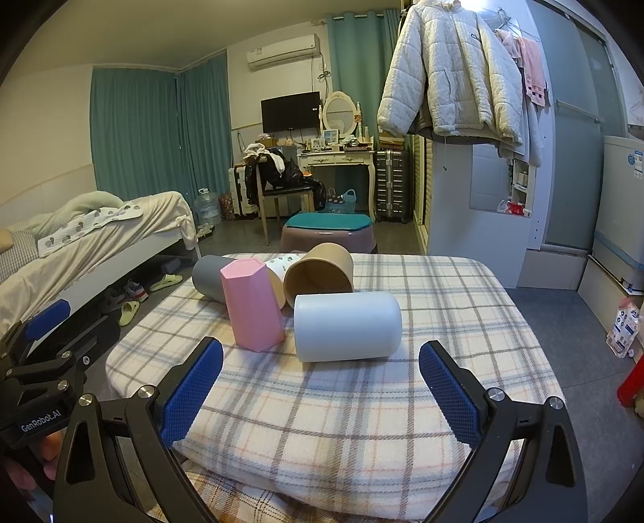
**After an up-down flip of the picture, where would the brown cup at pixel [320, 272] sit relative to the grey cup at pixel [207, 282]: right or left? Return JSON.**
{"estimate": "right"}

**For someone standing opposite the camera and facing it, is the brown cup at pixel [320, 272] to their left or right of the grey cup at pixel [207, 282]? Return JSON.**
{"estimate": "left"}

